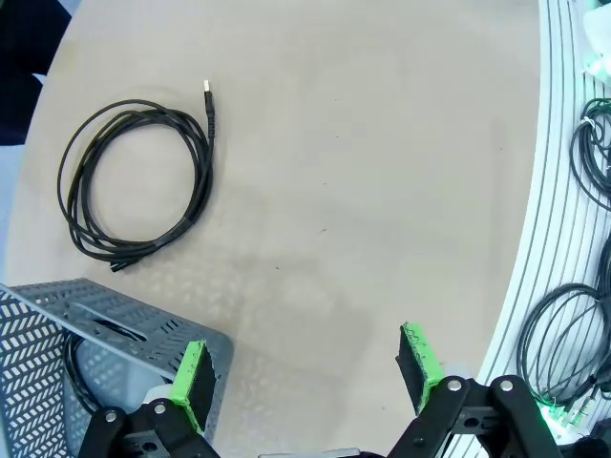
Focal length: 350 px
**How much distance separates the camera from the surface at (362, 386)? Tell me briefly.**
Close to 32.7 centimetres.

**i need the depth for the surface at (448, 321)
Tell me briefly.**
32.3 centimetres or so.

**How far is the surface at (602, 260) from me, looking through this camera? Tell me briefly.**
Around 45.1 centimetres.

**What is the distance between the camera and the surface at (190, 190)? Tell me briefly.**
Looks like 32.2 centimetres.

